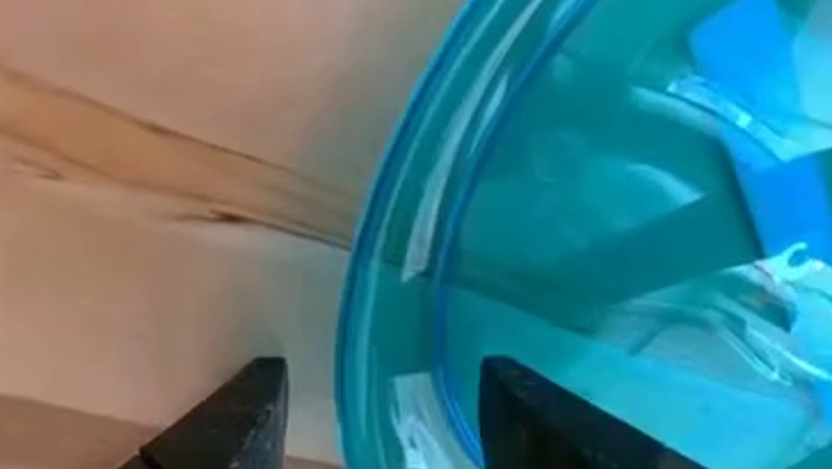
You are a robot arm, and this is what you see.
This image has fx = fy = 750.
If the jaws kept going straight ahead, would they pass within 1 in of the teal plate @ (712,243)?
no
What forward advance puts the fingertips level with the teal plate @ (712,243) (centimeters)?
~2.8 cm
